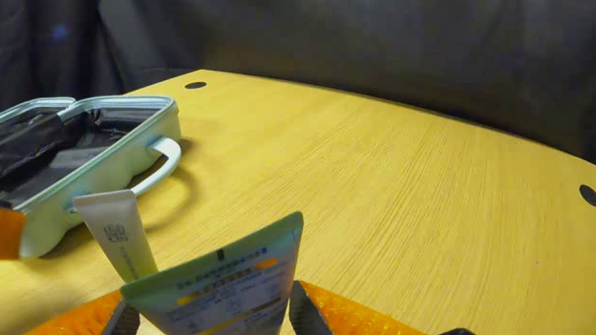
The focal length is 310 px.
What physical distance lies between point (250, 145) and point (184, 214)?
0.174 m

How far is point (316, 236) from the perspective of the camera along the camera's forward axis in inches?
11.73

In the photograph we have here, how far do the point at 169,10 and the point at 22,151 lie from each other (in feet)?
2.165

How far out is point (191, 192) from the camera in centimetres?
35.6

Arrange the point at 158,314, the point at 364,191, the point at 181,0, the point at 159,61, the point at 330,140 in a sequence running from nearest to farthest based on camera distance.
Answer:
the point at 158,314, the point at 364,191, the point at 330,140, the point at 181,0, the point at 159,61

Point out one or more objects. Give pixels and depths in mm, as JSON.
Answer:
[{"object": "green-and-white tube", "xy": [221, 314], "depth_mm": 97}]

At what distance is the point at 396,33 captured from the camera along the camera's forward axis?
53.5 cm

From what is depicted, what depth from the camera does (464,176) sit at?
0.379 m

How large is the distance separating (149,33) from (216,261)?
102.2 cm

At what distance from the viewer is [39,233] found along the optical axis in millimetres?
234

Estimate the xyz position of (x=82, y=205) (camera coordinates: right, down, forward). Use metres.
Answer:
(-0.111, 0.024, 0.131)

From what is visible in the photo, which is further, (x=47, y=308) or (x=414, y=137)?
(x=414, y=137)

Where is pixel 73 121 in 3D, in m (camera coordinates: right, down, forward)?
(-0.396, -0.095, 0.435)

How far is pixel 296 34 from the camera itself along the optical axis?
2.094 ft

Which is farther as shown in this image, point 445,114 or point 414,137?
point 445,114

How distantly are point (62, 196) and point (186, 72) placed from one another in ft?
2.361

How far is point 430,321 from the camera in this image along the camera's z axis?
0.207 meters

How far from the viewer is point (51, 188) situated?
24.1 cm
